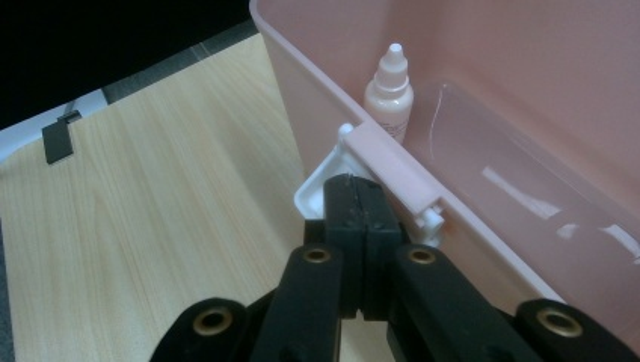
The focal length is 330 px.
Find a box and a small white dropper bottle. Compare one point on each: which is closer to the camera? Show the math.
Box: at (516, 159), depth ~ 22.9 cm
Small white dropper bottle: at (390, 91), depth ~ 19.2 cm
Compare the depths: 19.2 < 22.9
Answer: small white dropper bottle
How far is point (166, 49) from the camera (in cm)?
43.5
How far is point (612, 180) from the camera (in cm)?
20.0
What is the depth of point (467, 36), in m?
0.234
